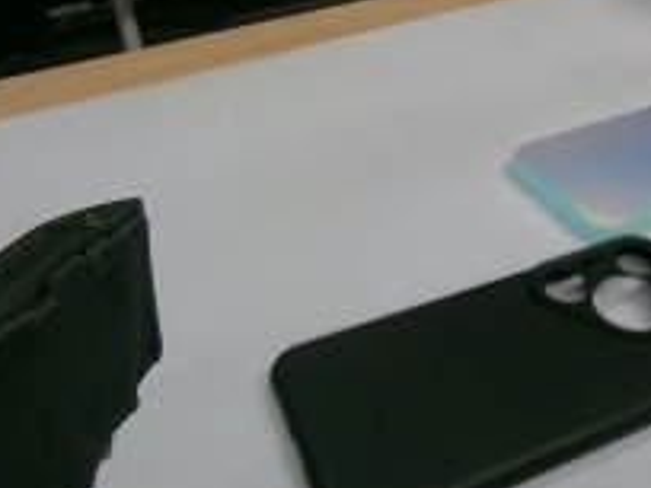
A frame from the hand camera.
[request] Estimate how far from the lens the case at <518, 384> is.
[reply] 9.0 in.
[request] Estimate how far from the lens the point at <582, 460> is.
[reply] 8.5 in.
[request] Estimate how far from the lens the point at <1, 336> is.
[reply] 2.7 in.
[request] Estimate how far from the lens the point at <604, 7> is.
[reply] 19.2 in.
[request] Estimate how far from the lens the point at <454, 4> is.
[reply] 21.7 in.
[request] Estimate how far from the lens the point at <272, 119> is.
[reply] 15.4 in.
